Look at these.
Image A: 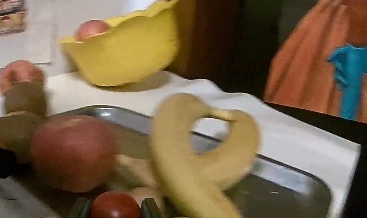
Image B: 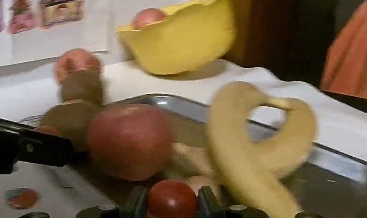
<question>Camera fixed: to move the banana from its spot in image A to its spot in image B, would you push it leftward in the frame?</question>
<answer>No.</answer>
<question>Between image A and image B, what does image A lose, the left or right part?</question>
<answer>Left.</answer>
